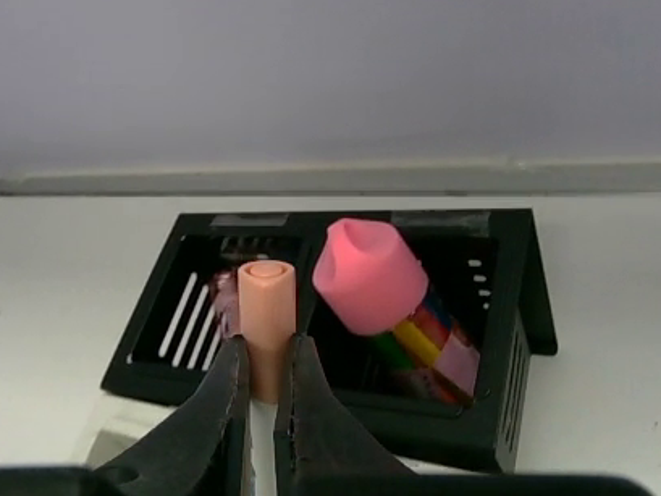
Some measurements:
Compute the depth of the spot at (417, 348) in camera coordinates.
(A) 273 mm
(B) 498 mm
(A)
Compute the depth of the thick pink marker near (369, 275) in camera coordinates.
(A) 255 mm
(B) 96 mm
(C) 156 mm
(A)
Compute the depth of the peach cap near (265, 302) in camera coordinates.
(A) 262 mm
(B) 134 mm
(B)
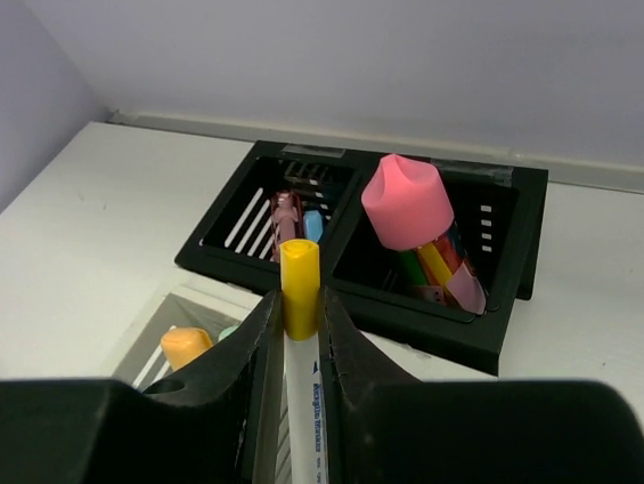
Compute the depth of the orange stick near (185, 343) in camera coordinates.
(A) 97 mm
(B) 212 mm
(B)
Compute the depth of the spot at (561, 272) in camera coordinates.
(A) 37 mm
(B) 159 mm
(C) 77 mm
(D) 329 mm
(D)
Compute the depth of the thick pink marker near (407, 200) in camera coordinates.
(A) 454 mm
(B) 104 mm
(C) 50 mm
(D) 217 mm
(D)
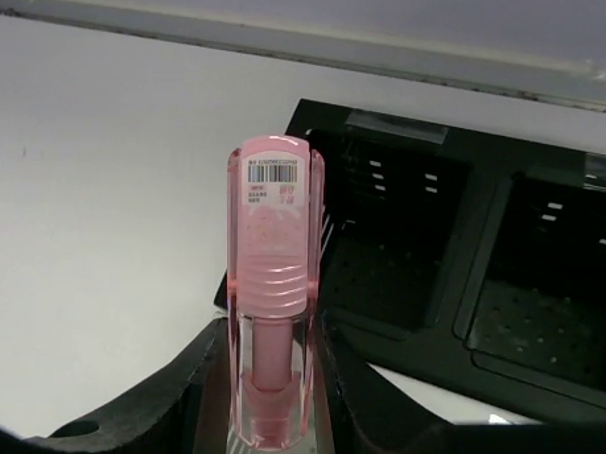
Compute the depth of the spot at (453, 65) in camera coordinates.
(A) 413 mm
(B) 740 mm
(A)
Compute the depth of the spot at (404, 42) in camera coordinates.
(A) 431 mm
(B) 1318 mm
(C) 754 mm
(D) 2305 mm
(A)
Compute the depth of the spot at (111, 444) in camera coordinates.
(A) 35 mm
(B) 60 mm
(B)
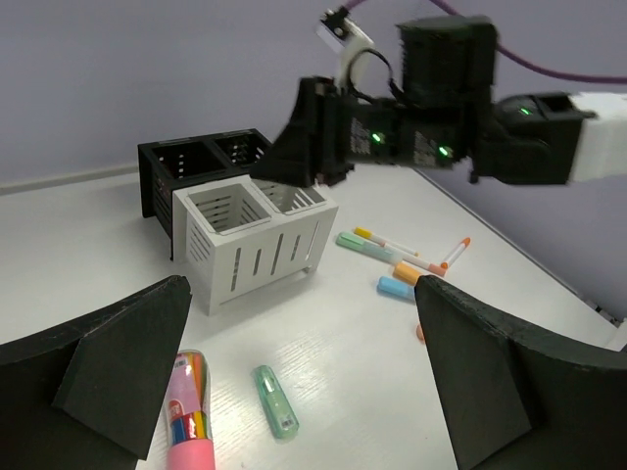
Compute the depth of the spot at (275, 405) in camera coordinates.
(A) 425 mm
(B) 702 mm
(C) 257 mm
(A)
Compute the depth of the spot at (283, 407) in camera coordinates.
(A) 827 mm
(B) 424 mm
(B)
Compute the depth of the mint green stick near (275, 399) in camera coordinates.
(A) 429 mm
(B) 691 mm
(A)
